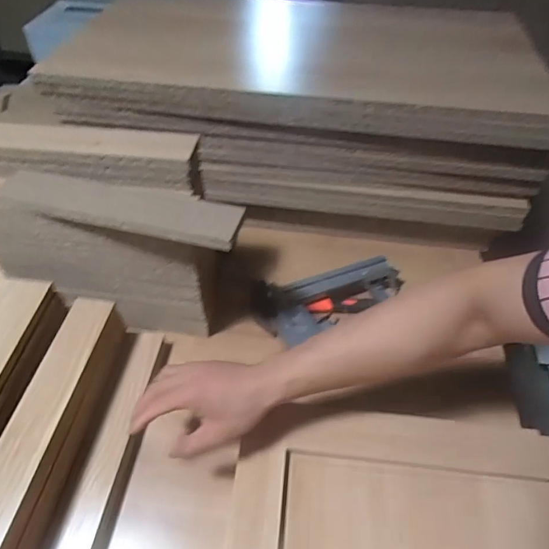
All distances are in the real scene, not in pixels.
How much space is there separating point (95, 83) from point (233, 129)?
209mm

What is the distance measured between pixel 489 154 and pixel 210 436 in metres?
0.529

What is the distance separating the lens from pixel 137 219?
0.469m

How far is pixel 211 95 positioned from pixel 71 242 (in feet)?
0.924

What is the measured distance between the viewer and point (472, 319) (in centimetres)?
39.1

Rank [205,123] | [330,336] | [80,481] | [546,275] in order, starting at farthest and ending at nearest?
[205,123] → [80,481] → [330,336] → [546,275]

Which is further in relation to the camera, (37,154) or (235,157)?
(235,157)

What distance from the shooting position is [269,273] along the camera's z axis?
76.0cm

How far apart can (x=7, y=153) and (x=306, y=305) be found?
45.1 centimetres

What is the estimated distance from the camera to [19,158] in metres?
0.512

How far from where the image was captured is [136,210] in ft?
1.571

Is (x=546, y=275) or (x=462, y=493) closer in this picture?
(x=546, y=275)

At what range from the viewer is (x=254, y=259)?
0.761 m

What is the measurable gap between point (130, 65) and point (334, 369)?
64.1cm

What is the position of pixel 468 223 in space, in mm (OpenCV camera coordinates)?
(315, -82, 699)

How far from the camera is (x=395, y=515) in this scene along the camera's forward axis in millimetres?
453

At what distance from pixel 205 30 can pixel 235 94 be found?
33.0 cm

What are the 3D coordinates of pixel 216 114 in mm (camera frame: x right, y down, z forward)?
(-87, -236, 632)

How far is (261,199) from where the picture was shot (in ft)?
2.409

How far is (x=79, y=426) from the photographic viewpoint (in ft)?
1.785

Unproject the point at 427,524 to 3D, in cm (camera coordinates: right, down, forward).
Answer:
(16.2, 26.5, 44.5)

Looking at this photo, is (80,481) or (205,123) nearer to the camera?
(80,481)

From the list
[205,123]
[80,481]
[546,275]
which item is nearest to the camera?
[546,275]
